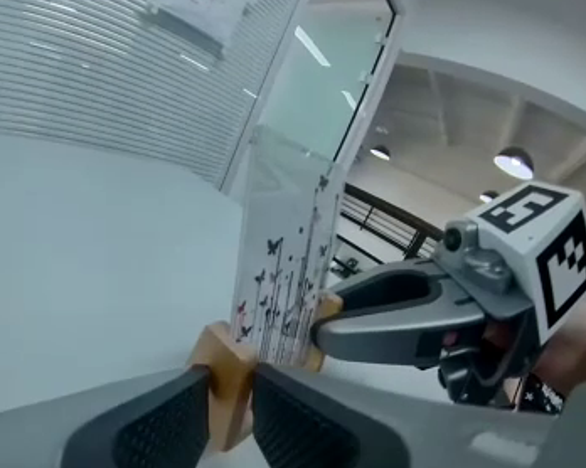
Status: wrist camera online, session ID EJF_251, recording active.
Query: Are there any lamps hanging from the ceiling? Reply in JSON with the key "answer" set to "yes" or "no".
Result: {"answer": "yes"}
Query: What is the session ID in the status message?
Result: The session ID is EJF_251.
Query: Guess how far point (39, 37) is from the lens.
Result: 0.382 m
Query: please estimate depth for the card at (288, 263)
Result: 0.128 m
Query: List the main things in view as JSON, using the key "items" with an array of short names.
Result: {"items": ["clear panel with butterfly print", "light wooden piece", "grey gripper", "black-and-white marker cube", "dark gripper fingers", "window blinds", "glass panel", "hanging lamps", "dark railing"]}
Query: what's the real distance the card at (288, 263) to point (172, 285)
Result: 0.205 m
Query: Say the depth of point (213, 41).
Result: 0.795 m
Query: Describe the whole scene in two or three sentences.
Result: A clear panel printed with butterflies and thin stems stands up from a light wooden piece, near the dark fingers at the bottom of the view. A grey gripper with a black-and-white marker cube reaches in from the right. Behind them are a pale surface, window blinds, a glass panel and a ceiling with hanging lamps.
